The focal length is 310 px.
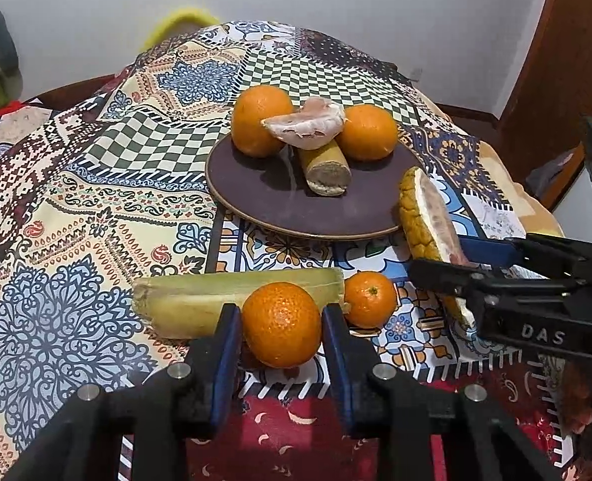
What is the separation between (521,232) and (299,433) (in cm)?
30.4

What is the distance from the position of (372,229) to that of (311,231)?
0.138ft

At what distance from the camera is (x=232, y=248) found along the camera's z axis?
8.02 inches

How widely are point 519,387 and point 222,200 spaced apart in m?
0.24

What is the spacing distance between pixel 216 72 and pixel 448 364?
1.470 feet

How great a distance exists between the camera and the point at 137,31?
0.99 metres

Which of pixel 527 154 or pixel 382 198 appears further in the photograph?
pixel 527 154

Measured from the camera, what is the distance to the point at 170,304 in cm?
13.9

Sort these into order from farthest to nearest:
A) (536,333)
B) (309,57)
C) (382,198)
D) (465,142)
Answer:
(309,57) > (465,142) > (382,198) > (536,333)

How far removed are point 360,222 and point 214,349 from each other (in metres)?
0.16

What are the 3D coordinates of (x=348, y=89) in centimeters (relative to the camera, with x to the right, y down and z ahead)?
(8.1, -22.8, 42.3)

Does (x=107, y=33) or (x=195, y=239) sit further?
(x=107, y=33)

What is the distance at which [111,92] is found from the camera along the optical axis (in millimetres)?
310

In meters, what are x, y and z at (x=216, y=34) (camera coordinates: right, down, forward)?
(-0.140, -0.372, 0.453)

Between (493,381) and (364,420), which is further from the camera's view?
(493,381)

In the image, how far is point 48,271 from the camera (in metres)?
0.16

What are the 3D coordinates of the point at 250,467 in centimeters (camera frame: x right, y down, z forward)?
(-1.9, 10.3, 11.1)

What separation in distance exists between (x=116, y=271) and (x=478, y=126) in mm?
2338

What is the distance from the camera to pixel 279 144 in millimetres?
251

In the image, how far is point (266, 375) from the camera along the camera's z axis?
150 millimetres

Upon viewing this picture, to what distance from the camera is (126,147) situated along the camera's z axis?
0.26 metres

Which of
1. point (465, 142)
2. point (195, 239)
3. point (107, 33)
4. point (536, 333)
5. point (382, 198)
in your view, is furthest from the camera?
point (107, 33)

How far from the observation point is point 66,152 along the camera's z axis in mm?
244
